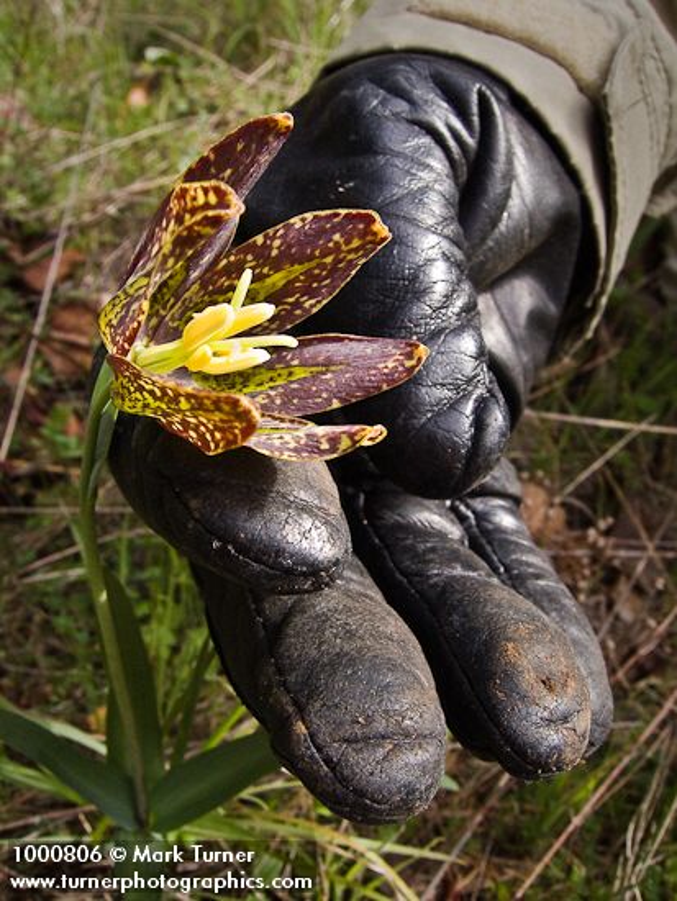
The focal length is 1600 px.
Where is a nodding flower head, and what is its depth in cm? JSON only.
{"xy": [245, 316], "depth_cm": 31.0}
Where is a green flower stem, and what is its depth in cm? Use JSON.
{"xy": [95, 570], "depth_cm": 33.5}
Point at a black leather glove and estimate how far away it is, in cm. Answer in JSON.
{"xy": [445, 441], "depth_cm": 32.7}
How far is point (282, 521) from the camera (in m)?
0.295
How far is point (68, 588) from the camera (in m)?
0.472
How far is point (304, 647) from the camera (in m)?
0.311
